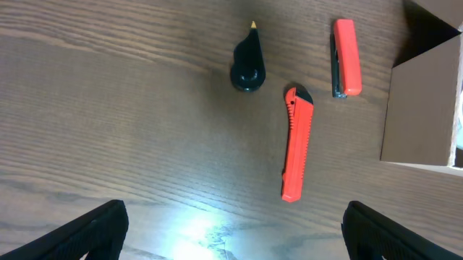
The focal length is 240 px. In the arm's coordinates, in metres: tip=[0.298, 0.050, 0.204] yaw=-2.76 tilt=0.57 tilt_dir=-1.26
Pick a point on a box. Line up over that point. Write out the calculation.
Box: pixel (427, 78)
Spot straight below the gripper: (224, 173)
Error right in the picture: about 0.226 m
Error up in the picture: about 0.113 m
Picture right, in the arm's axes = (cos(yaw), sin(yaw)) = (cos(-2.76), sin(-2.76)) = (-0.928, -0.372)
Picture up, in the arm's axes = (-sin(yaw), cos(yaw)) = (0.372, -0.928)
Move = error right * picture right + error up * picture up = 0.226 * (-0.928, -0.372) + 0.113 * (0.372, -0.928) = (-0.168, -0.189) m
Goal = tip + move = (0.298, 0.050) + (-0.168, -0.189) = (0.130, -0.139) m
Length of the move = sqrt((-0.168)^2 + (-0.189)^2) = 0.253 m
Lined up already (within 0.02 m)? 0.253 >= 0.02, so no
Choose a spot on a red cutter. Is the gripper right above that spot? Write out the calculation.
Red cutter: pixel (298, 98)
Spot straight below the gripper: (224, 173)
Error right in the picture: about 0.095 m
Error up in the picture: about 0.099 m
Picture right, in the arm's axes = (cos(yaw), sin(yaw)) = (cos(-2.76), sin(-2.76)) = (-0.928, -0.372)
Picture up, in the arm's axes = (-sin(yaw), cos(yaw)) = (0.372, -0.928)
Move = error right * picture right + error up * picture up = 0.095 * (-0.928, -0.372) + 0.099 * (0.372, -0.928) = (-0.051, -0.127) m
Goal = tip + move = (0.298, 0.050) + (-0.051, -0.127) = (0.247, -0.077) m
Length of the move = sqrt((-0.051)^2 + (-0.127)^2) = 0.137 m
Lined up (within 0.02 m)? 0.137 >= 0.02, so no
